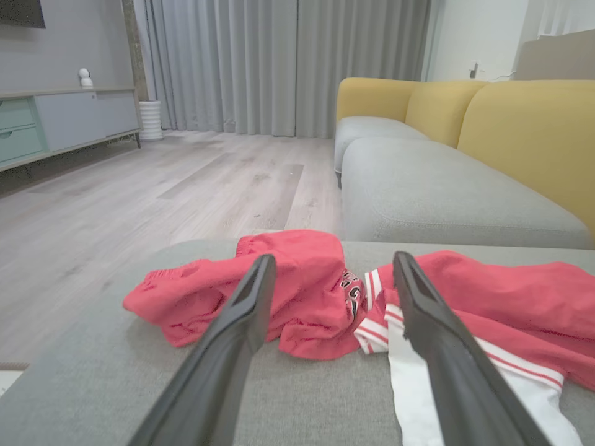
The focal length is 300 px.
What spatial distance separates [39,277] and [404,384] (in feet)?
4.061

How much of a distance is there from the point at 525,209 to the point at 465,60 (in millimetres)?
2076

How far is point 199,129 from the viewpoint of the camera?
12.915 ft

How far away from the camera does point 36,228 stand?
4.533 feet

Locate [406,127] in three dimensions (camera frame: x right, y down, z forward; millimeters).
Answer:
(796, -694, 2156)

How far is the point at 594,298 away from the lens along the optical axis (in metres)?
0.248

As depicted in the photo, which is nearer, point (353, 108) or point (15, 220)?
point (15, 220)

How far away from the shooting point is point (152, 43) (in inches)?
141.50

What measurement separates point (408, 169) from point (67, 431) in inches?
38.47

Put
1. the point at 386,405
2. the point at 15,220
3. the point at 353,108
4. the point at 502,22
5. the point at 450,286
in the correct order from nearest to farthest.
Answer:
the point at 386,405, the point at 450,286, the point at 15,220, the point at 502,22, the point at 353,108

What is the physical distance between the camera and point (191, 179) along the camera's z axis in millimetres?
2053

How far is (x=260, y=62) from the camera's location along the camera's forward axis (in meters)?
3.535

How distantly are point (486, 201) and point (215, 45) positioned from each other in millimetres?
3699

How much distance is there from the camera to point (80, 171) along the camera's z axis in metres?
2.170

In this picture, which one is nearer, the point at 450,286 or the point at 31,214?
the point at 450,286

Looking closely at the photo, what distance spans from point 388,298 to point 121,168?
242.6cm

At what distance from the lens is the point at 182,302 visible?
0.277 meters

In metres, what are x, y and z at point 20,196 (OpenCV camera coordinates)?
(-1.474, -0.142, 1.729)

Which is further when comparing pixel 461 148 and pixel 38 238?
pixel 461 148

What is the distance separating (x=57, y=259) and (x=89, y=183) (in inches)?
38.01

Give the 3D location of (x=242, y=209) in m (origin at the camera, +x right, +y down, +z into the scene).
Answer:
(-0.277, -0.066, 1.587)

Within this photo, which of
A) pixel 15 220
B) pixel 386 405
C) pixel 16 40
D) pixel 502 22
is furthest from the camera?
pixel 16 40

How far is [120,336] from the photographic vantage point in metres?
0.311
